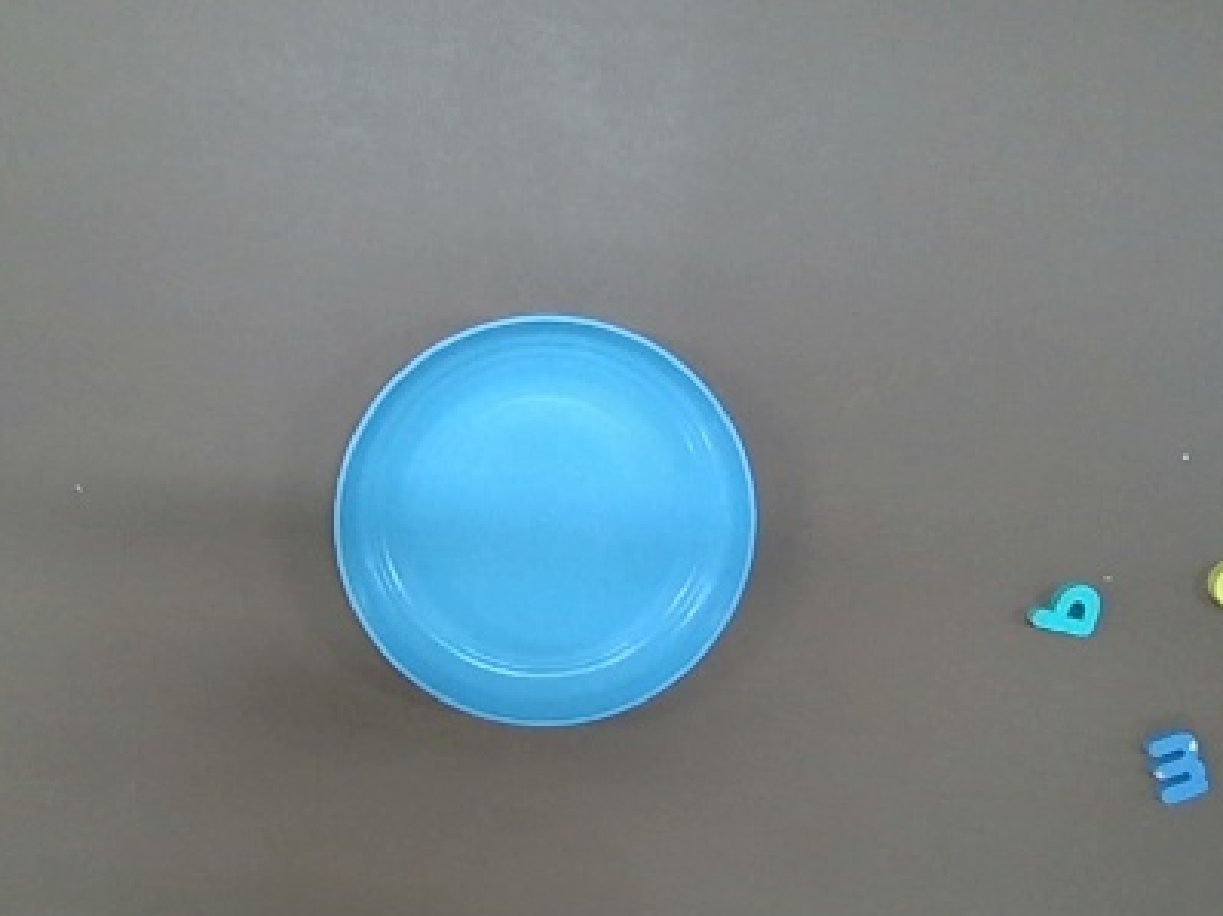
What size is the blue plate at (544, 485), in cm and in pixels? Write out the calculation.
Real size ≈ 19.7 cm
Opposite edges: (335, 520), (755, 520)
Size in pixels = 755 − 335 = 420 px
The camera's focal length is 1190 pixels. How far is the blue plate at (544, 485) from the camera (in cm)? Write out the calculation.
Depth = focal length × real size ÷ size in pixels = 1190 × 19.7 ÷ 420 = 55.8 cm
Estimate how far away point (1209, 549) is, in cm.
58.3
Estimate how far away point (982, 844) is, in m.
0.613
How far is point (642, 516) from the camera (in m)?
0.570
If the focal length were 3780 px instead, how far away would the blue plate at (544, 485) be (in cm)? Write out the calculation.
Depth = focal length × real size ÷ size in pixels = 3780 × 19.7 ÷ 420 = 177.3 cm
